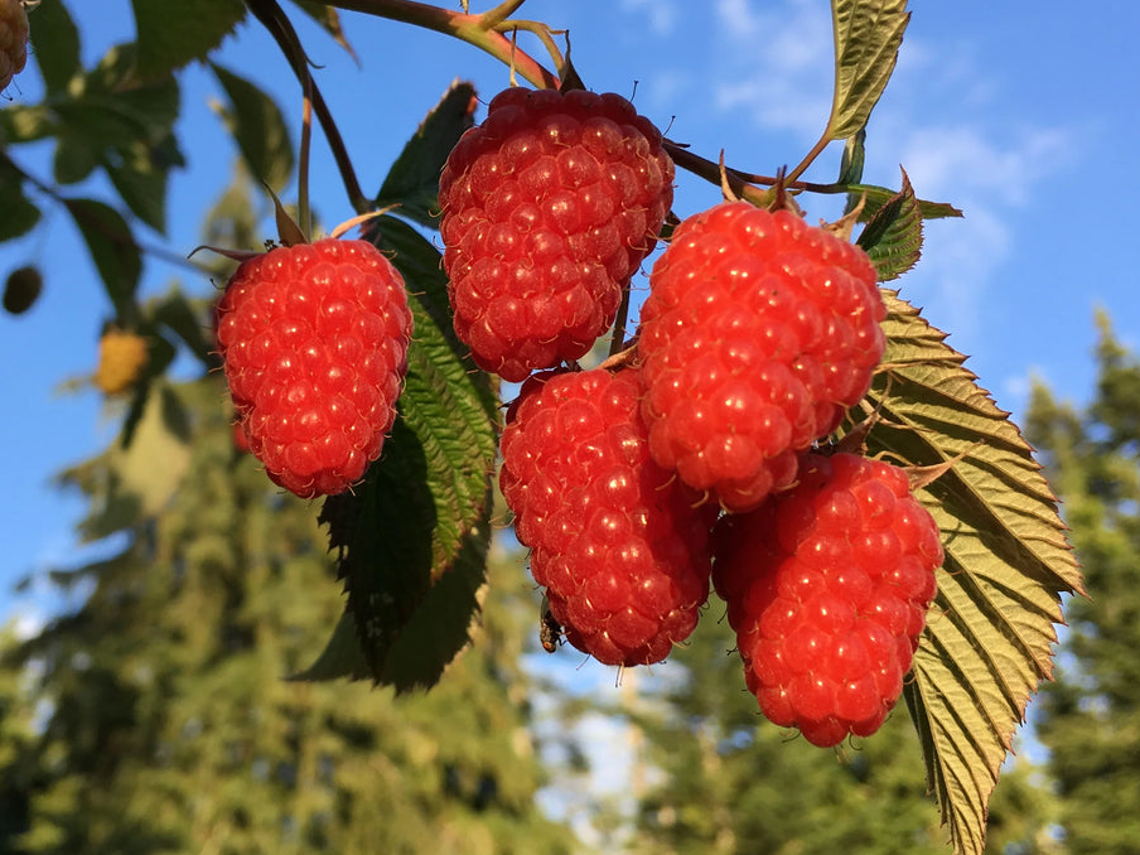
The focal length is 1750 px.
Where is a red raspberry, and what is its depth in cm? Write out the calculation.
Pixel: (752, 347)
Edge pixels: (719, 500), (792, 216)
Span in pixels = sqrt((792 - 719)**2 + (500 - 216)**2) = 293 px
Actual span ~ 2.2 cm
Depth = focal length * actual span / span in pixels = 1750 * 2.2 / 293 = 13.1 cm
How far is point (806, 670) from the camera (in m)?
0.136
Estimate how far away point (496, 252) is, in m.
0.146
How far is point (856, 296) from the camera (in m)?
0.133
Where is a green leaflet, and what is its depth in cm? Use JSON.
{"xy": [976, 570], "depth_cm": 15.5}
